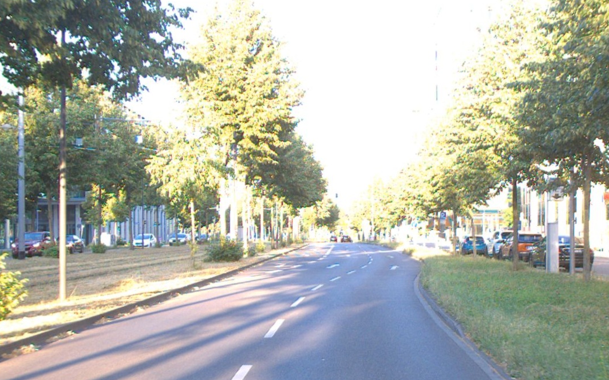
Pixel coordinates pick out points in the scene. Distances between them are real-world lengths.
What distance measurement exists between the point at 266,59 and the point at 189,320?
88.9 feet

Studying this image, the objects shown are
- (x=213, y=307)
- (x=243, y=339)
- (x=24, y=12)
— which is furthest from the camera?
(x=213, y=307)

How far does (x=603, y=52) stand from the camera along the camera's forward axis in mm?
13015

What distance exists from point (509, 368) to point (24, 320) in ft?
24.7

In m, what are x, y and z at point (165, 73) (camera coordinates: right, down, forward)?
(-2.27, -1.81, 15.43)

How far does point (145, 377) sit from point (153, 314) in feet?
25.7

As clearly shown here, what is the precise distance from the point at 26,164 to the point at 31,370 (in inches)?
1690

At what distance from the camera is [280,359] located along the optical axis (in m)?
11.7

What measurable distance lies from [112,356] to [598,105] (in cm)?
912

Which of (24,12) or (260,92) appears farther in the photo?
(260,92)

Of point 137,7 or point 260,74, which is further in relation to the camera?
point 260,74

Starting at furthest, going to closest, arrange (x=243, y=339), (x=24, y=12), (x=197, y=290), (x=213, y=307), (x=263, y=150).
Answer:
(x=263, y=150) > (x=197, y=290) > (x=213, y=307) > (x=243, y=339) > (x=24, y=12)

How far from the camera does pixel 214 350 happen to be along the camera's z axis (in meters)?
12.5

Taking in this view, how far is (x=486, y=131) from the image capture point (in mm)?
31019

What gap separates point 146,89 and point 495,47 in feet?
65.0

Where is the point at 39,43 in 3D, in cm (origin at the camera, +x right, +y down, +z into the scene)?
(-357, -189, 1290)

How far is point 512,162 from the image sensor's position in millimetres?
31150

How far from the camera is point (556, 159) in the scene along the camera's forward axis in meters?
25.3

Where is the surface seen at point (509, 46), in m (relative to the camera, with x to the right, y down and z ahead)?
(7.08, -4.76, 31.80)

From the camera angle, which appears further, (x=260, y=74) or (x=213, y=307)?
(x=260, y=74)

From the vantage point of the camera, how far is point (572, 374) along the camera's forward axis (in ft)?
30.3

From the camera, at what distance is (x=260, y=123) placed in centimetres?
4105

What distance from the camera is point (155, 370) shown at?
34.8 feet
